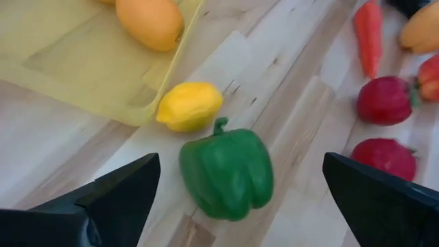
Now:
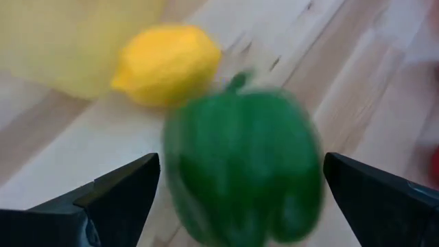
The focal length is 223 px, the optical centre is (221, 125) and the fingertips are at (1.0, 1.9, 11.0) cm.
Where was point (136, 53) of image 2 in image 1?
[176, 102]
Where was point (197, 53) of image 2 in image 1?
[211, 102]
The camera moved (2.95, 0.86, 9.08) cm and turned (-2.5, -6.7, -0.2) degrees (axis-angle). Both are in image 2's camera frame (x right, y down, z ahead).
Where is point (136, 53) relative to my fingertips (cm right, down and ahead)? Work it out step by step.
In image 1: (176, 102)
Lens distortion: small
Corrected for the turn = (176, 102) rotated by (2.5, 6.7, 0.2) degrees = (203, 92)
Shift in x = 203 − 136 = 67 px
Pixels from centre = 203 − 221 = -18 px
Depth = (focal length × move right − pixels from centre × move ahead) / shift = (223 × 2.95 − (-18) × 9.08) / 67 = (657.85 − (-163.44)) / 67 = 821.29 / 67 = 12.3 cm
Right of the camera = (x − centre x) × depth / focal length = (136 − 221) × 12.3 / 223 = -4.7 cm
Down from the camera = (y − centre y) × depth / focal length = (53 − 125) × 12.3 / 223 = -4.0 cm
From the fingertips = (right, down, depth) − fingertips = (-4.7, -4.0, 12.3) − (1.0, 1.9, 11.0) = (-5.7, -5.9, 1.3) cm
Between the fingers? no
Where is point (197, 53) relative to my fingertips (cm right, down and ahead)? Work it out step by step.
In image 1: (211, 102)
Lens distortion: small
Corrected for the turn = (211, 102) rotated by (2.5, 6.7, 0.2) degrees = (237, 92)
Shift in x = 237 − 197 = 40 px
Pixels from centre = 237 − 221 = 16 px
Depth = (focal length × move right − pixels from centre × move ahead) / shift = (223 × 2.95 − 16 × 9.08) / 40 = (657.85 − 145.28) / 40 = 512.57 / 40 = 12.8 cm
Right of the camera = (x − centre x) × depth / focal length = (197 − 221) × 12.8 / 223 = -1.4 cm
Down from the camera = (y − centre y) × depth / focal length = (53 − 125) × 12.8 / 223 = -4.1 cm
From the fingertips = (right, down, depth) − fingertips = (-1.4, -4.1, 12.8) − (1.0, 1.9, 11.0) = (-2.4, -6.0, 1.8) cm
Between the fingers? no
